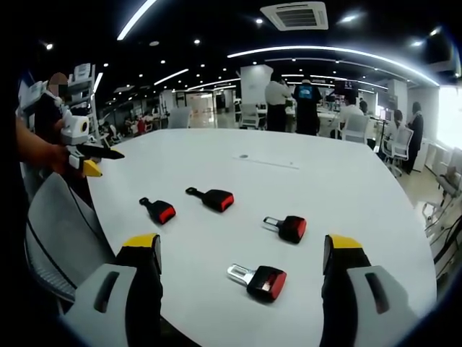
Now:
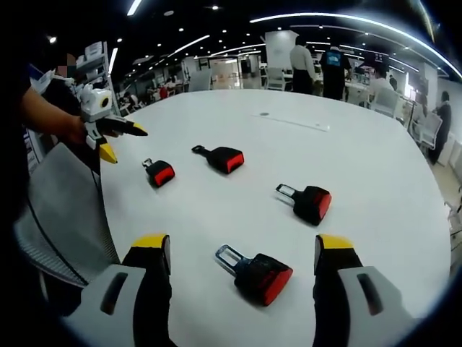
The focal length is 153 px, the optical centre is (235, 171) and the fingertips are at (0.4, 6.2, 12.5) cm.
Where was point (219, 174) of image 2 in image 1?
[213, 212]
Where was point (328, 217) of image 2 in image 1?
[305, 237]
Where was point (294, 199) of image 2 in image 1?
[278, 227]
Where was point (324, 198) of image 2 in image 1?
[301, 223]
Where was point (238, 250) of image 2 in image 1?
[244, 266]
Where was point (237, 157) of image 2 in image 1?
[229, 198]
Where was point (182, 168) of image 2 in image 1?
[179, 207]
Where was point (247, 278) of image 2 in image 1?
[254, 284]
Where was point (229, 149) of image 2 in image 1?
[220, 191]
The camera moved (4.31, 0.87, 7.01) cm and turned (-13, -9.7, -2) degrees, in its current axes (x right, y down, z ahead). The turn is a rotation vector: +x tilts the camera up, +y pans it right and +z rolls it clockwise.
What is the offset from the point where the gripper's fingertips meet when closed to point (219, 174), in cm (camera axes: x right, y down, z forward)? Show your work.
In image 1: (213, 212)
Lens distortion: small
Corrected for the turn = (213, 212) rotated by (13, 9.7, 2) degrees = (239, 176)
Disparity in x = 239 - 219 = 20 px
Pixels from centre = 239 - 235 = 4 px
Depth = (focal length * move right - pixels from centre * move ahead) / disparity = (153 * 4.31 - 4 * 7.01) / 20 = (659.43 - 28.04) / 20 = 631.39 / 20 = 31.6 cm
Right of the camera = (x - centre x) * depth / focal length = (219 - 235) * 31.6 / 153 = -3.3 cm
Down from the camera = (y - centre y) * depth / focal length = (174 - 171) * 31.6 / 153 = 0.6 cm
From the fingertips = (right, down, depth) - fingertips = (-3.3, 0.6, 31.6) - (0.4, 6.2, 12.5) = (-3.7, -5.6, 19.1) cm
Would the fingertips close on that exact spot? no
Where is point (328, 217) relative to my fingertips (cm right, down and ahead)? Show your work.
In image 1: (305, 237)
Lens distortion: too large to triangulate
Depth: about 19.3 cm
Right of the camera: about 14.0 cm
Down from the camera: about 7.1 cm
From the fingertips = (right, down, depth) - fingertips = (14.0, 7.1, 19.3) - (0.4, 6.2, 12.5) = (13.6, 0.9, 6.8) cm
Would the fingertips close on that exact spot? no
